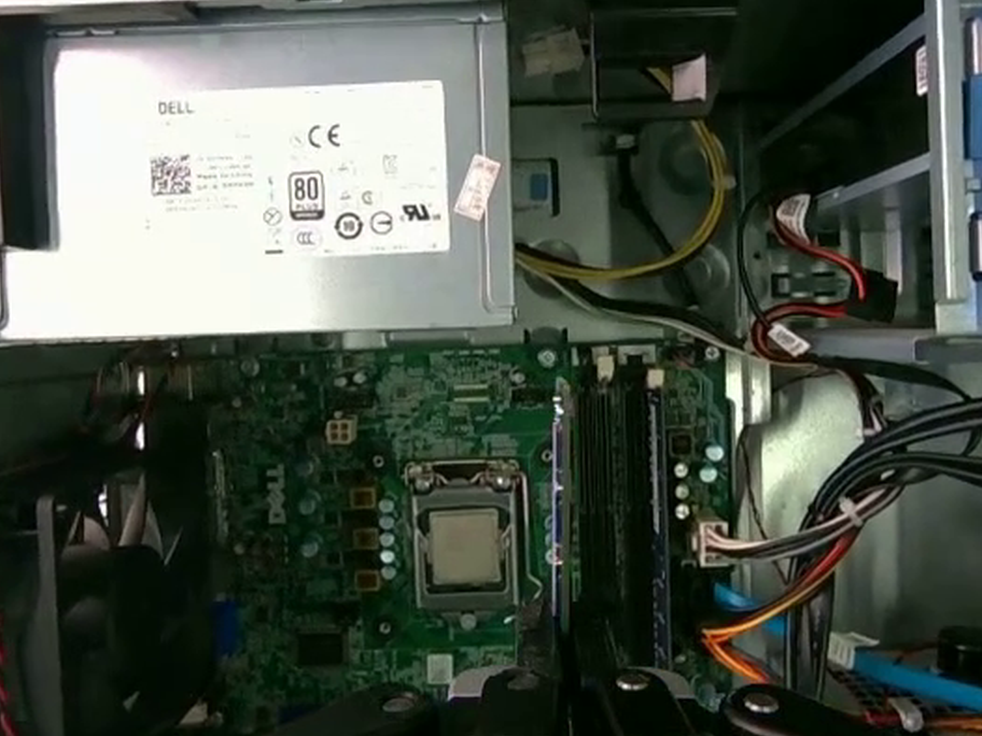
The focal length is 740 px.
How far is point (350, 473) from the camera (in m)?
0.33
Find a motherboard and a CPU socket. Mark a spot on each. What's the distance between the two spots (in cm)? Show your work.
Motherboard: at (389, 529), depth ≈ 32.7 cm
CPU socket: at (467, 538), depth ≈ 32.3 cm
Difference across the image ≈ 3.5 cm
Depth difference = 32.7 - 32.3 = 0.4 cm
Total distance = √(difference across the image² + depth difference²) = √(3.5² + 0.4²) = 3.5 cm
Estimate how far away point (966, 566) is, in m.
0.35
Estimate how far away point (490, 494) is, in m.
0.32
